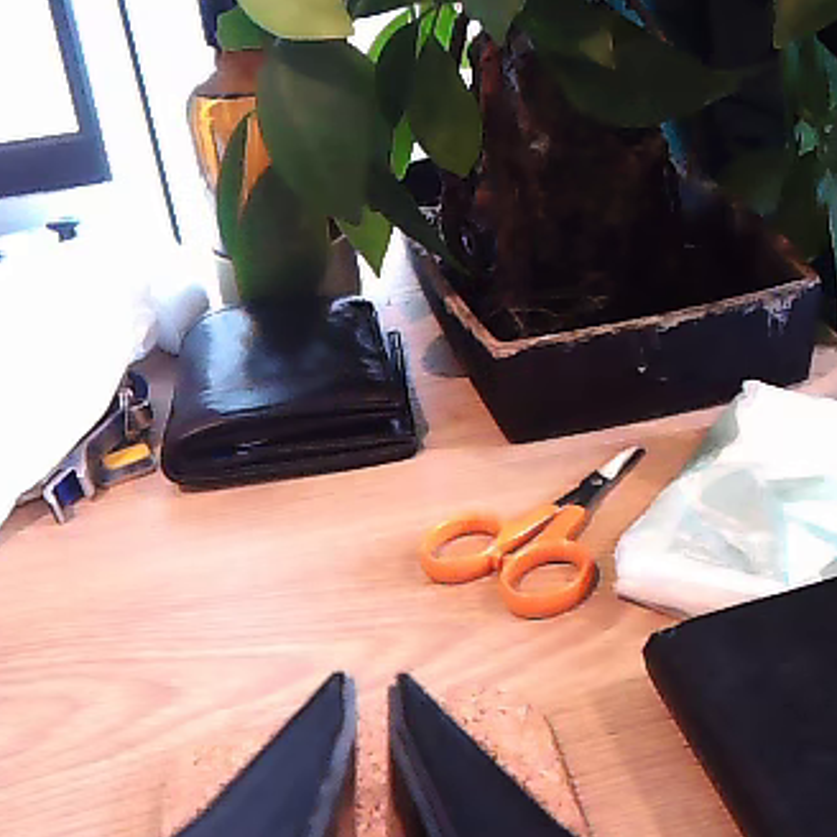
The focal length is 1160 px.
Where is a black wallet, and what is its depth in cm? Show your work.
Location: (292, 389)
Endpoints: (171, 404), (403, 373)
Size in pixels = sqrt((403 - 171)^2 + (404 - 373)^2) = 234 px
Actual size ≈ 9.0 cm
Depth = focal length * actual size / size in pixels = 1160 * 9.0 / 234 = 44.6 cm
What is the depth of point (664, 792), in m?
0.280
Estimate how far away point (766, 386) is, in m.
0.390
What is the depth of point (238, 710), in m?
0.325
